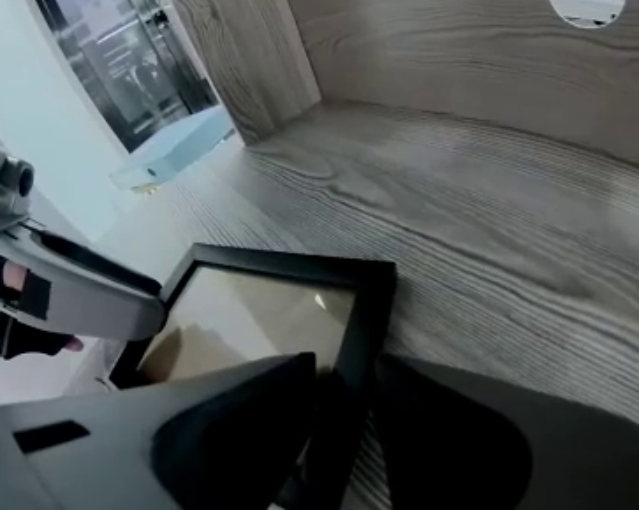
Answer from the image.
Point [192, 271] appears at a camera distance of 0.187m.
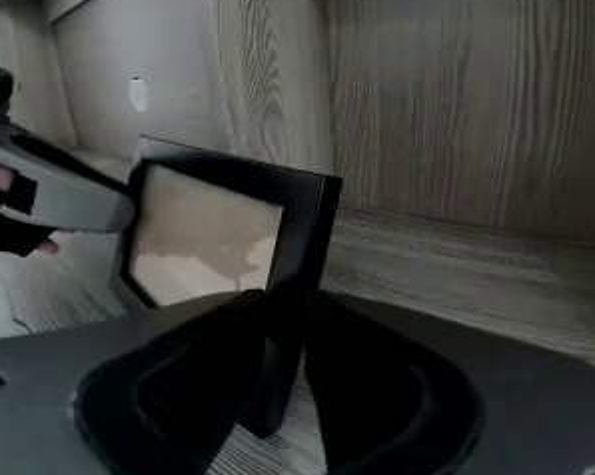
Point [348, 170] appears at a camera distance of 0.276m.
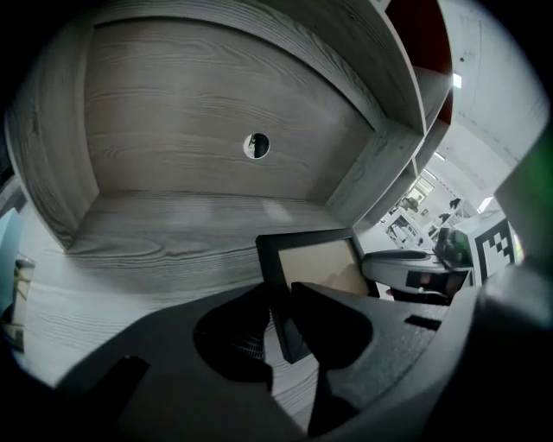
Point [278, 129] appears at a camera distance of 0.214m.
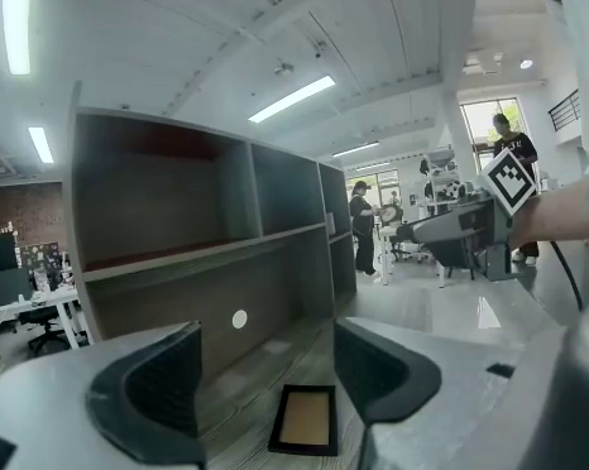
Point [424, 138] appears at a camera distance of 3.709m.
